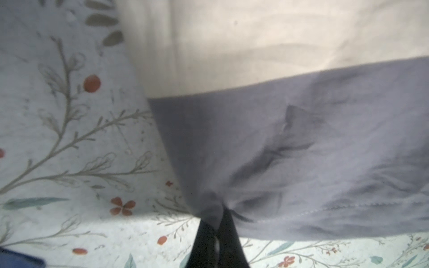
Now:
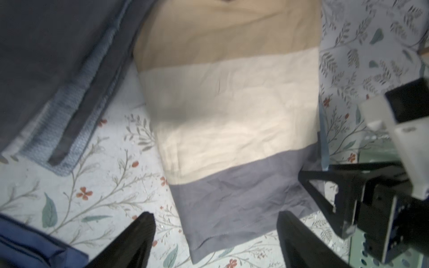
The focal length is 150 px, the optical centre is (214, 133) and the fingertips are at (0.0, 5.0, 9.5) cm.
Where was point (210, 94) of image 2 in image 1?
out of view
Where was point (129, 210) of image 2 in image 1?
[103, 188]
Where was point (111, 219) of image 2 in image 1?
[68, 203]
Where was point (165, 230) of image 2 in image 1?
[179, 220]
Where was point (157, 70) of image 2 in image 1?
out of view
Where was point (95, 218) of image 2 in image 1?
[32, 203]
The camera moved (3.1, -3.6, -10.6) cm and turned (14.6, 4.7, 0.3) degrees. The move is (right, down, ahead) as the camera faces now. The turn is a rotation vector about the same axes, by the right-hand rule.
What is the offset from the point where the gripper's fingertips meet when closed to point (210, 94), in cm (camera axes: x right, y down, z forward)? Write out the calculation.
Match in image 1: out of view, so can't triangulate
Depth by eye ≈ 15.9 cm
Right of the camera ≈ -0.3 cm
Down from the camera ≈ -3.8 cm
From the fingertips = (right, down, depth) - fingertips = (-0.3, -3.8, 15.9) - (0.0, 5.0, 9.5) = (-0.3, -8.8, 6.4) cm
Between the fingers? no
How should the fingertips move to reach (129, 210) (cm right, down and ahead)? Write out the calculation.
Match in image 1: (103, 188)
Lens distortion: small
Corrected for the turn = (103, 188) rotated by (-14.6, -4.7, -0.3) degrees = (64, 244)
Shift in x = 64 - 129 = -65 px
Pixels from centre = 64 - 214 = -150 px
Depth = (focal length · move right - pixels from centre · move ahead) / shift = (150 · 3.1 - (-150) · (-10.6)) / (-65) = (465 - 1590) / (-65) = -1125 / (-65) = 17.3 cm
Right of the camera ≈ -9.8 cm
Down from the camera ≈ 8.3 cm
From the fingertips = (right, down, depth) - fingertips = (-9.8, 8.3, 17.3) - (0.0, 5.0, 9.5) = (-9.8, 3.3, 7.8) cm
Between the fingers? no
